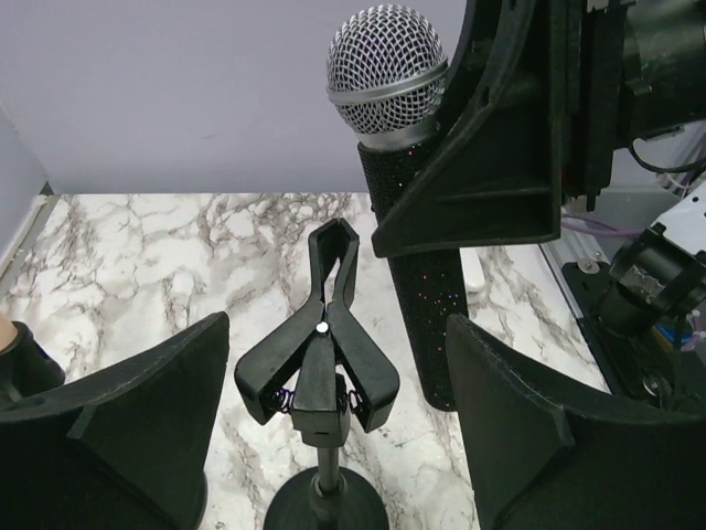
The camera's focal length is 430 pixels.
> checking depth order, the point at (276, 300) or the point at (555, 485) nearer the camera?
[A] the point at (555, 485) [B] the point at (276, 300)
[A] the point at (555, 485)
